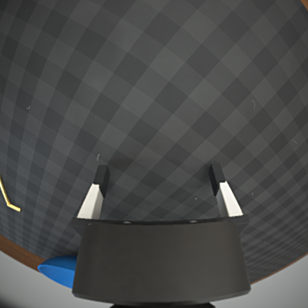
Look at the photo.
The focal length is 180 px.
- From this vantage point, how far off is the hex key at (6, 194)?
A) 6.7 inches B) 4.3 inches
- A
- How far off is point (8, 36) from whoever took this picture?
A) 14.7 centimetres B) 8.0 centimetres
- B
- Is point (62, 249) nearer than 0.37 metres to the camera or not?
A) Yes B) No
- A
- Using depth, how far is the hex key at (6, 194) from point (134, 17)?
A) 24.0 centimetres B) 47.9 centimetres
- A
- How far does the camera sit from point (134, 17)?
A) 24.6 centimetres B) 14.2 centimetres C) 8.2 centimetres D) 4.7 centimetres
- C
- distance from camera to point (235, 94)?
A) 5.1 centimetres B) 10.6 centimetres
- B
